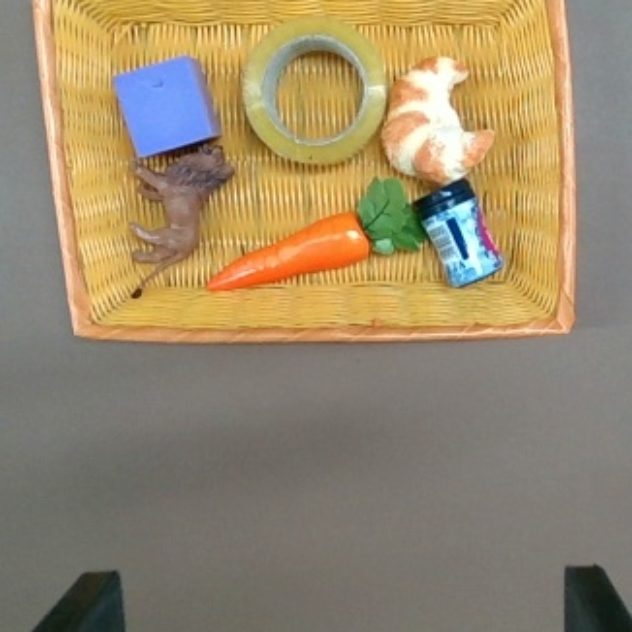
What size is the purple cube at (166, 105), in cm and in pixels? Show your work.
Real size ~ 6.4 cm
Edges: (125, 117), (207, 94)
Apparent size = sqrt((207 - 125)**2 + (117 - 94)**2) = 85 px
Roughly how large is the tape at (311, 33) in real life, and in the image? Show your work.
Real size ~ 10.9 cm
Edges: (315, 18), (315, 163)
Apparent size = 163 - 18 = 145 px
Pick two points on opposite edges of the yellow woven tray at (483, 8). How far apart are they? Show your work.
Real size ~ 39.5 cm
Edges: (48, 152), (572, 142)
Apparent size = sqrt((572 - 48)**2 + (152 - 142)**2) = 524 px
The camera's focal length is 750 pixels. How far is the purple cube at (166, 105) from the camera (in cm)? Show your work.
Depth = focal length * real size / apparent size = 750 * 6.4 / 85 = 56.5 cm
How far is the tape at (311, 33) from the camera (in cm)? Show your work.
Depth = focal length * real size / apparent size = 750 * 10.9 / 145 = 56.4 cm
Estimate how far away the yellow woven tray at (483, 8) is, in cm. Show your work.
Depth = focal length * real size / apparent size = 750 * 39.5 / 524 = 56.5 cm
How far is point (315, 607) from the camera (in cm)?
67.7
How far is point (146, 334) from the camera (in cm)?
58.8
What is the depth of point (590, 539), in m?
0.671
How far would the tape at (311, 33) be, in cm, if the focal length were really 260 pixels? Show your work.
Depth = focal length * real size / apparent size = 260 * 10.9 / 145 = 19.5 cm
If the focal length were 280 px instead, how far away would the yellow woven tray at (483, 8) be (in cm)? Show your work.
Depth = focal length * real size / apparent size = 280 * 39.5 / 524 = 21.1 cm
